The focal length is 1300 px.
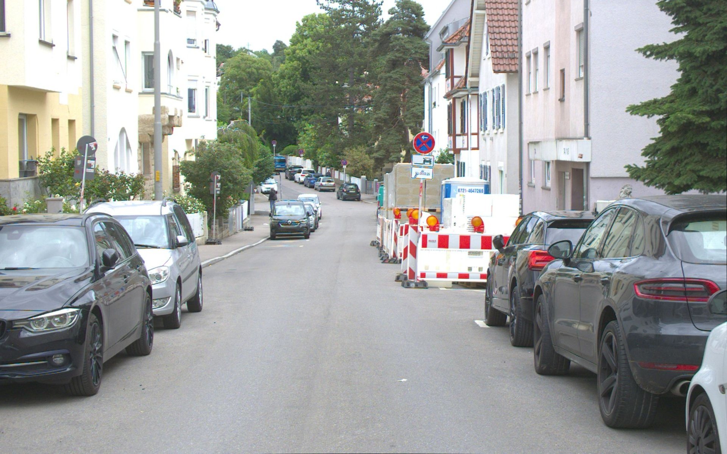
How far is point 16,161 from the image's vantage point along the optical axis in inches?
1173

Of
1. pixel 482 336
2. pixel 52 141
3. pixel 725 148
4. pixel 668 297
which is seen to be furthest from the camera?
pixel 52 141

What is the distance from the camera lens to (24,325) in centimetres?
964

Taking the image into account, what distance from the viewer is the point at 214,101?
61.7 metres

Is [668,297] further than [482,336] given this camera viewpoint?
No

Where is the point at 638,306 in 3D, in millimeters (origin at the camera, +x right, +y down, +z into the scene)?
(1819, 550, 8507)

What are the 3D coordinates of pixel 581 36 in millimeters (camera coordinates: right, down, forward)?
(5645, -4748, 33298)

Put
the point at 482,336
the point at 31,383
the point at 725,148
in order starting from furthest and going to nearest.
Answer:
the point at 725,148 > the point at 482,336 > the point at 31,383

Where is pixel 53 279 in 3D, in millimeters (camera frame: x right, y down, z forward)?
(-2497, 458, 10528)

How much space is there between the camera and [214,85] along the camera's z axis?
61543mm

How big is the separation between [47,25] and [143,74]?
15775mm

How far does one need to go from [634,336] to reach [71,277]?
468cm

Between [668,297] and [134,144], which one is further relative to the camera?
[134,144]

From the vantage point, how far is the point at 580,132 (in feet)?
110

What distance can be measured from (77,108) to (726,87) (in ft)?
63.7

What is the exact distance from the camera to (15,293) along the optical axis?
10056 millimetres

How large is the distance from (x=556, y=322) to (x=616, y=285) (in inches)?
79.5

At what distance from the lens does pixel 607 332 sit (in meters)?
9.52

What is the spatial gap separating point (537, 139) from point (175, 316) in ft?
90.4

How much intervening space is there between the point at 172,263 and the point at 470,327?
13.0 ft

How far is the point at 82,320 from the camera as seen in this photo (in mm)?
9826

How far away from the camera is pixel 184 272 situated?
1577 cm

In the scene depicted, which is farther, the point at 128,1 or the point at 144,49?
the point at 144,49
